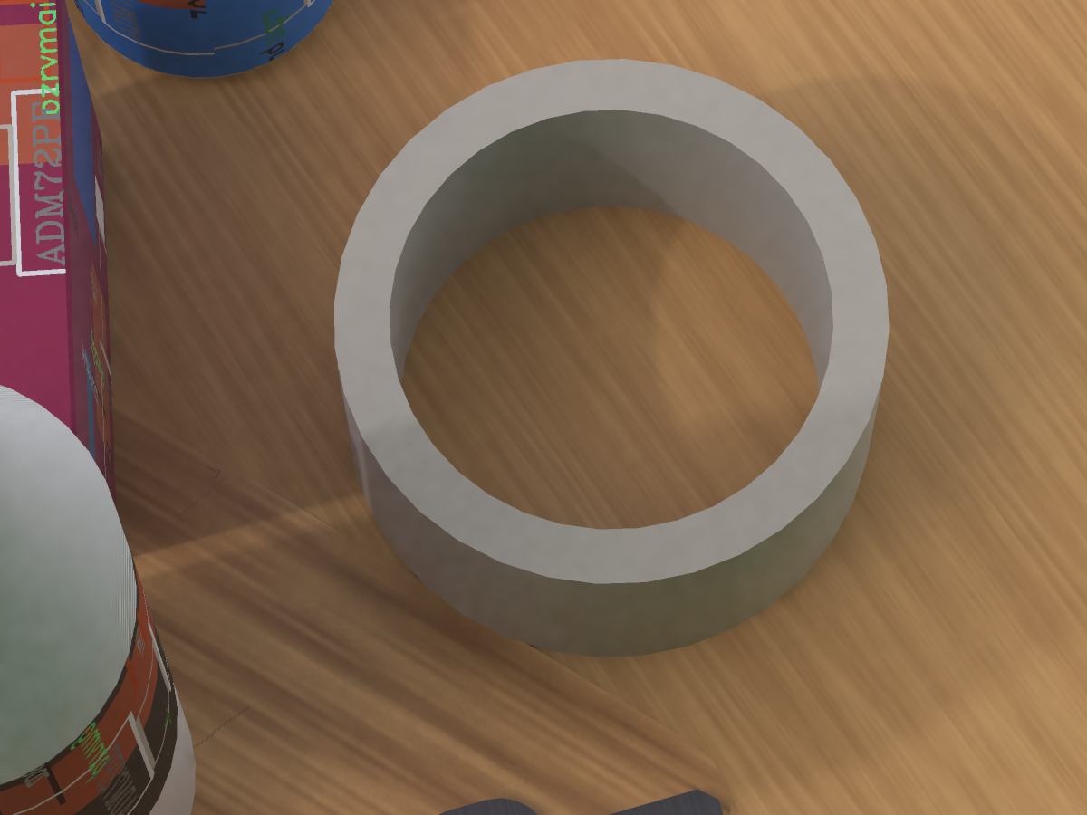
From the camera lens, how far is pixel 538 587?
79.1 cm

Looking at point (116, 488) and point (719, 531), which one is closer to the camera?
point (719, 531)

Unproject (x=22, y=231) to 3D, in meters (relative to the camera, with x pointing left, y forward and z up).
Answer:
(0.087, 0.775, 0.029)

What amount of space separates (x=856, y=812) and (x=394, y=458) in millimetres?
106

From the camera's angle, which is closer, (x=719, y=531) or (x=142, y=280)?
(x=719, y=531)

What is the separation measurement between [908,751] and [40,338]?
0.173 metres

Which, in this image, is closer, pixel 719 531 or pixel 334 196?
pixel 719 531

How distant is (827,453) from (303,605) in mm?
104

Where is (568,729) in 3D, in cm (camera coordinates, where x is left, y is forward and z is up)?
(-0.4, 82.4, -5.7)

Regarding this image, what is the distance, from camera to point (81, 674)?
685mm

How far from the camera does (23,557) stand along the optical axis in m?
0.662

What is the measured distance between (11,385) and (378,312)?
0.223 ft

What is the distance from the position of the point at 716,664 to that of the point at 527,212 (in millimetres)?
90

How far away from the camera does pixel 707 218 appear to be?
84.7cm

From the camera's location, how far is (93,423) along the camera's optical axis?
800 millimetres

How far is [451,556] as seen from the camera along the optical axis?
2.619 ft

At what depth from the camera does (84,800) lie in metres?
0.737

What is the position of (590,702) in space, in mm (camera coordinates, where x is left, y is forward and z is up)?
(-8, 825, -52)

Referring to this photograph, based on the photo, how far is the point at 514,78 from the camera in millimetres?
810

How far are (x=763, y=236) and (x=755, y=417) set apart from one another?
0.109 feet

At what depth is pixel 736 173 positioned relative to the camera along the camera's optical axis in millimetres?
817
